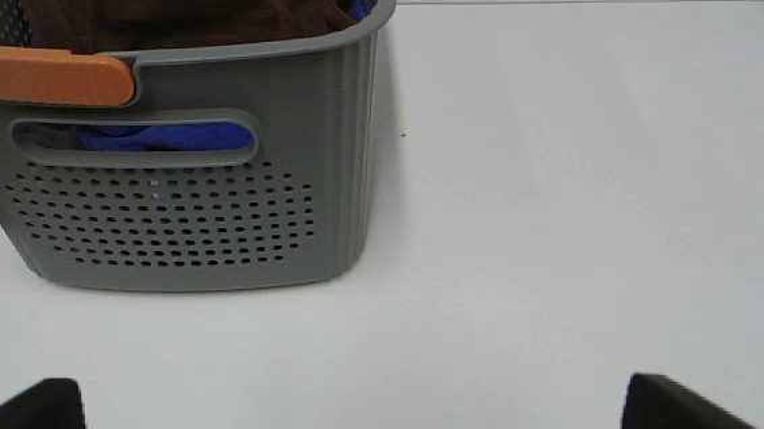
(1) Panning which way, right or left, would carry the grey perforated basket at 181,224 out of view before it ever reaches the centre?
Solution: Right
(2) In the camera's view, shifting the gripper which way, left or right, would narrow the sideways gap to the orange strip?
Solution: Left
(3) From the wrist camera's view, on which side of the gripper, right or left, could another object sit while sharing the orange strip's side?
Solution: Left
